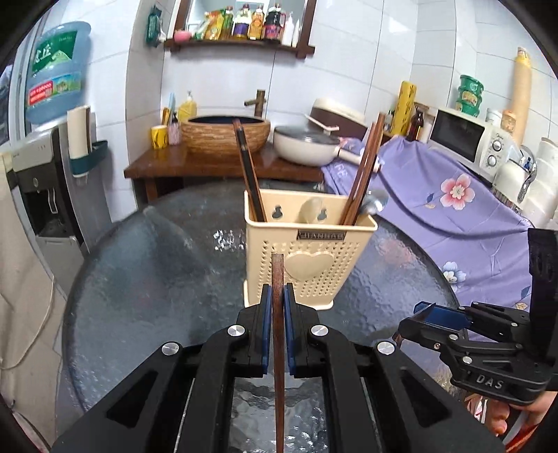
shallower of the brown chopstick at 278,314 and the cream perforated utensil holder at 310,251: brown chopstick
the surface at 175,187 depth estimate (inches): 35.6
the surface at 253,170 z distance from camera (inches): 8.8
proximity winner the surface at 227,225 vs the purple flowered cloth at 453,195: surface at 227,225
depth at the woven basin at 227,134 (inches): 26.9
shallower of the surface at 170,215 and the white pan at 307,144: surface at 170,215
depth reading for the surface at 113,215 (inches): 31.4
